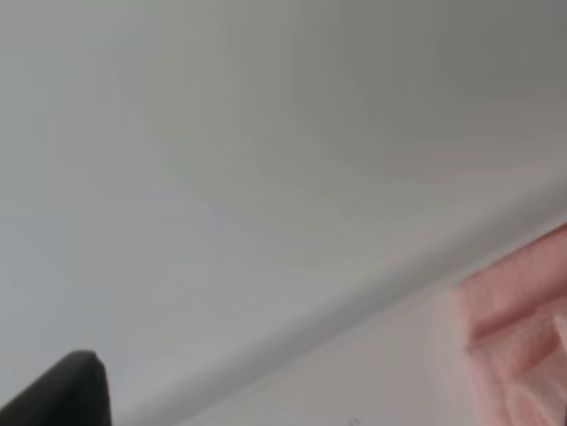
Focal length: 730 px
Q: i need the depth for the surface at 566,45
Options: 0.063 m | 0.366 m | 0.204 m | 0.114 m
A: 0.204 m
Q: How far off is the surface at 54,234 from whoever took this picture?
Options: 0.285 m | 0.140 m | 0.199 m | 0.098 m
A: 0.199 m
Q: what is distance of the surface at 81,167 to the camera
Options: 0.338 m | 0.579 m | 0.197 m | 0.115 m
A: 0.197 m
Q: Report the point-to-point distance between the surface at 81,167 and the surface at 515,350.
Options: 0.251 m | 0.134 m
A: 0.134 m
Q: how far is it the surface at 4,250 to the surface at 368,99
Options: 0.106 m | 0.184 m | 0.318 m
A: 0.106 m
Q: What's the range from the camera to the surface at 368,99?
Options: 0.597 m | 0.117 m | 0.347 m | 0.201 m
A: 0.201 m
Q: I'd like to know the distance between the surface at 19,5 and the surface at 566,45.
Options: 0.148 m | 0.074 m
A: 0.148 m
